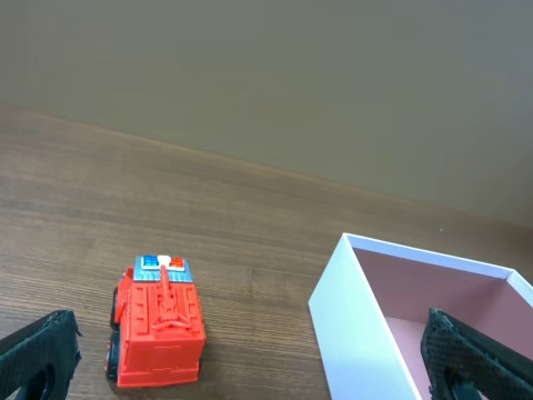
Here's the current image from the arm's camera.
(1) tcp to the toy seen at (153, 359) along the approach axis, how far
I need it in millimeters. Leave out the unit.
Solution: 82
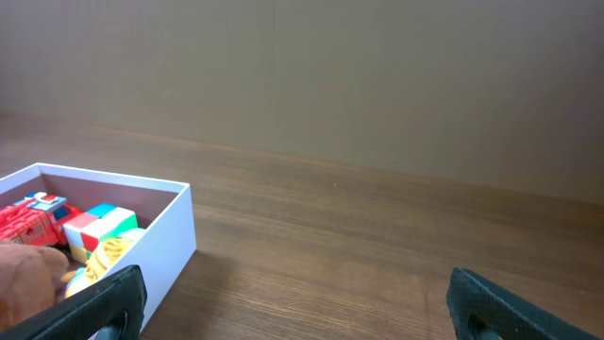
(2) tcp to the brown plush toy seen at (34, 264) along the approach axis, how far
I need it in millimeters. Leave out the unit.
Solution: 111
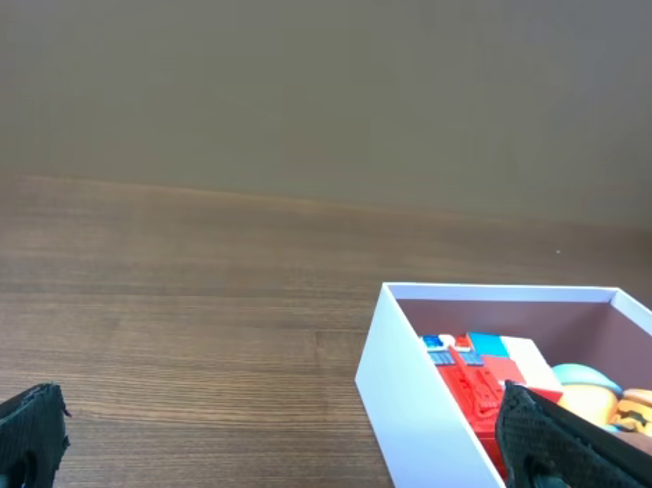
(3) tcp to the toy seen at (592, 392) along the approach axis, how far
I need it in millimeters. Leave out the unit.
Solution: 152
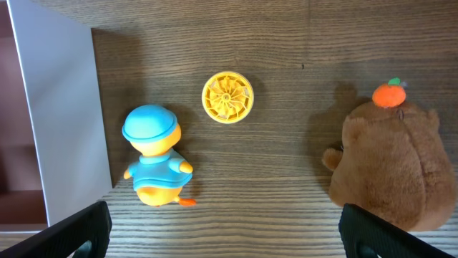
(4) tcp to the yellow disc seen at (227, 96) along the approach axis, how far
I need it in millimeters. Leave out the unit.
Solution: 150
